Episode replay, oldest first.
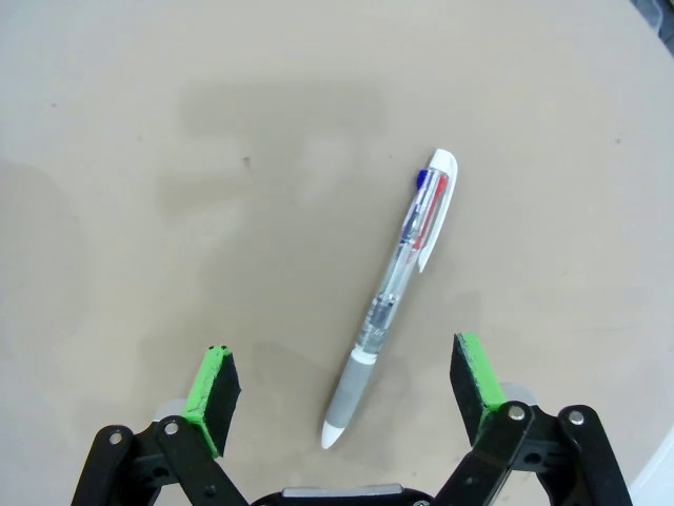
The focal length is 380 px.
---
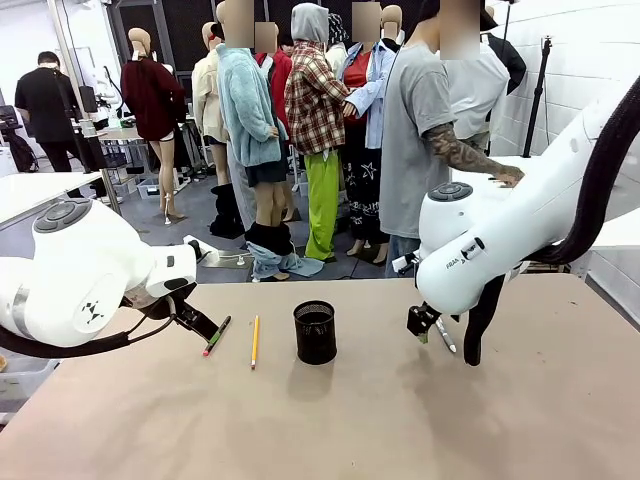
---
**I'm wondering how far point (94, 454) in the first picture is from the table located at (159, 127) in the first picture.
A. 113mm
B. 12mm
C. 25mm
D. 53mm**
A

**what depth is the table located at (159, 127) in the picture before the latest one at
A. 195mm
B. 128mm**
B

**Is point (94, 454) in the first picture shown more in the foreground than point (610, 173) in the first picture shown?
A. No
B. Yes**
B

